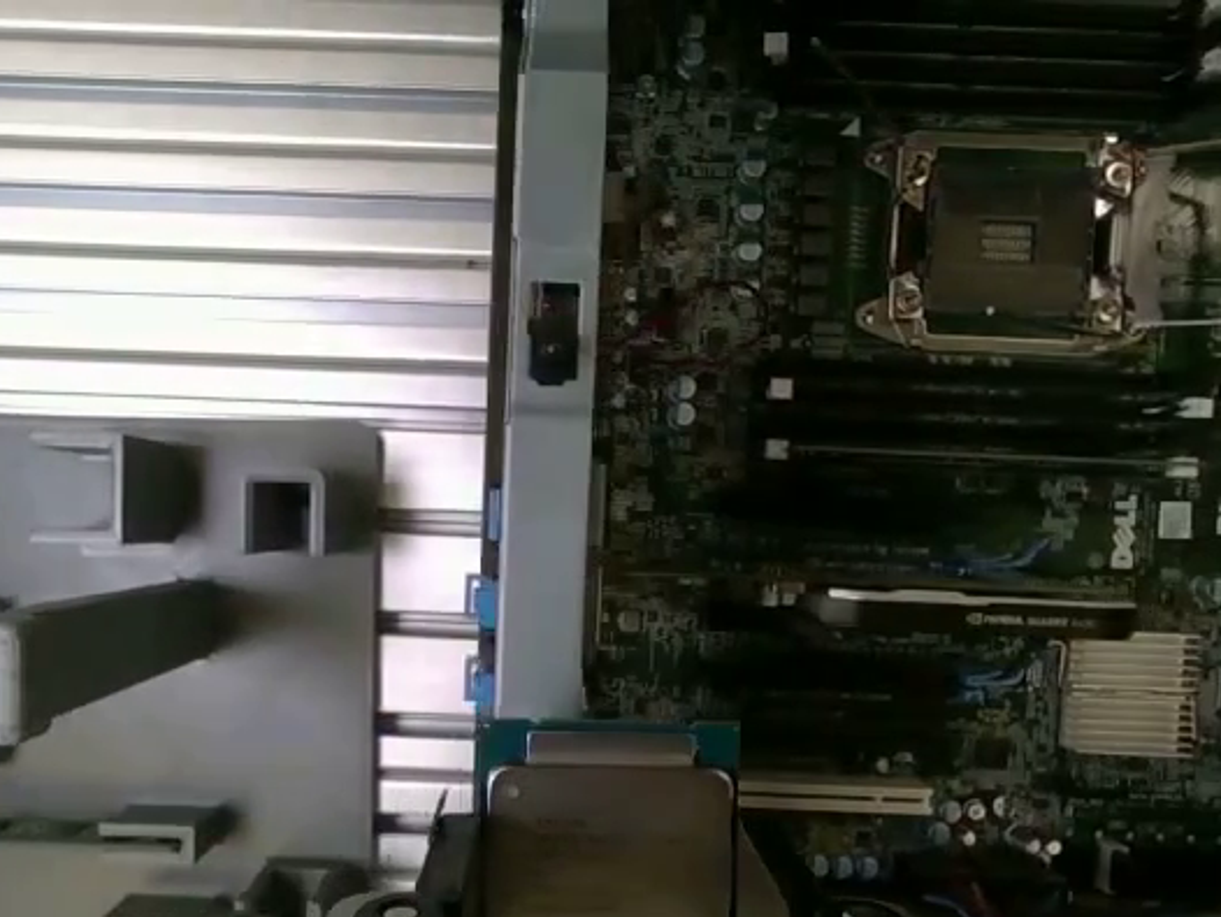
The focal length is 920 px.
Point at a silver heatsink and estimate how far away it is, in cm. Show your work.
Position in the image: (1126, 690)
Edge pixels: (1065, 691), (1197, 697)
Apparent span = sqrt((1197 - 1065)^2 + (697 - 691)^2) = 132 px
True span ≈ 4.8 cm
Distance = focal length * true span / apparent span = 920 * 4.8 / 132 = 33.5 cm
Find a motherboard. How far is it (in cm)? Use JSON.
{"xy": [936, 435], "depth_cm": 32.3}
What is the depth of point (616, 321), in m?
0.322
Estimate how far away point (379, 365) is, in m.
0.350
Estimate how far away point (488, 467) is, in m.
0.342
